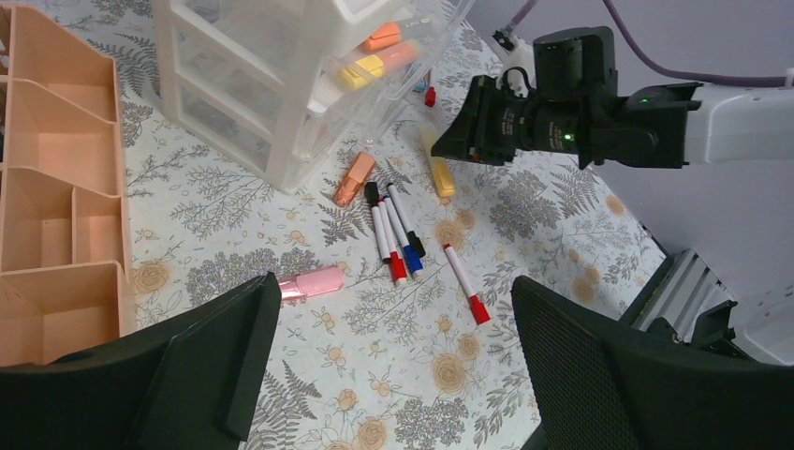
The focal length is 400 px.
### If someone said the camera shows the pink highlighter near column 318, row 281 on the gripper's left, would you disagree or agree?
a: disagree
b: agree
b

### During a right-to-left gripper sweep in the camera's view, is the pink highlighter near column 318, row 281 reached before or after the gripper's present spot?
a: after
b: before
a

